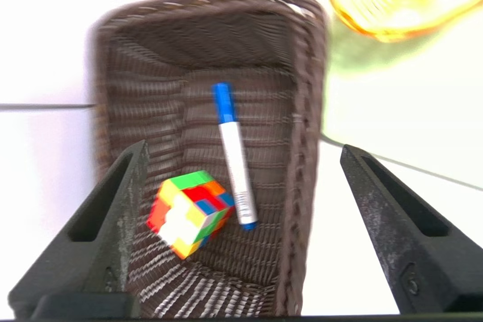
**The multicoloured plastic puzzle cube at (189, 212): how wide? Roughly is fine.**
8cm

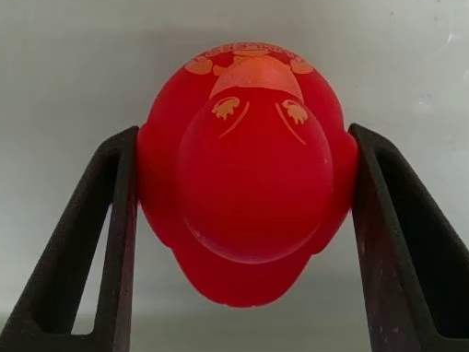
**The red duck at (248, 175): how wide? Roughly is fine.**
5cm

